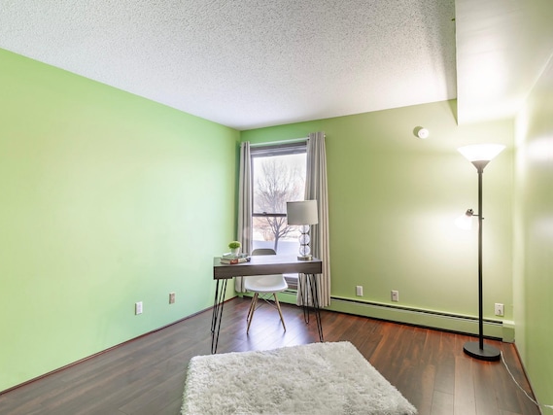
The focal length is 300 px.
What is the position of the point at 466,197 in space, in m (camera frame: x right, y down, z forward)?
(2.04, -0.10, 3.17)

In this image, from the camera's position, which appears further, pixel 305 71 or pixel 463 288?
pixel 463 288

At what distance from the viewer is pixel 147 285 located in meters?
3.27

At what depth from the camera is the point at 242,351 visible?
9.10 feet

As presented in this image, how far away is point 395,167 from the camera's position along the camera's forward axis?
3535 millimetres

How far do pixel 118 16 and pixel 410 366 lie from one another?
3380 millimetres

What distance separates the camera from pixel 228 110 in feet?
12.0

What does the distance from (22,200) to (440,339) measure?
3.96 meters

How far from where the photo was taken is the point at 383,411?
6.25ft

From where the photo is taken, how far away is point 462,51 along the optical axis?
1748 mm

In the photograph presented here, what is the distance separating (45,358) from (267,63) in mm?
3017

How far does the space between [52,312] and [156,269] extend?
40.5 inches

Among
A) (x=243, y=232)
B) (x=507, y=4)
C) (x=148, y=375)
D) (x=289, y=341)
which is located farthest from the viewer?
(x=243, y=232)

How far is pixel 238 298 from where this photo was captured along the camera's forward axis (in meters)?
4.49

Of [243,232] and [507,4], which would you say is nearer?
[507,4]

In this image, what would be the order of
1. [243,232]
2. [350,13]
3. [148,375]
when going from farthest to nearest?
[243,232]
[148,375]
[350,13]

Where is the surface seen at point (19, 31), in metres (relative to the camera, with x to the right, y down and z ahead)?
(-1.73, -1.19, 2.04)

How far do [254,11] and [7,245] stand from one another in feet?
7.97

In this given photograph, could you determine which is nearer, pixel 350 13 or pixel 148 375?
pixel 350 13

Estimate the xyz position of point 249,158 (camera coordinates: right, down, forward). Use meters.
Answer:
(-0.40, -0.72, 4.44)

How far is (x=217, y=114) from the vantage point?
3.82 m

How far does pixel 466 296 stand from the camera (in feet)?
10.3

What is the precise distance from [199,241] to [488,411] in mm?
3278
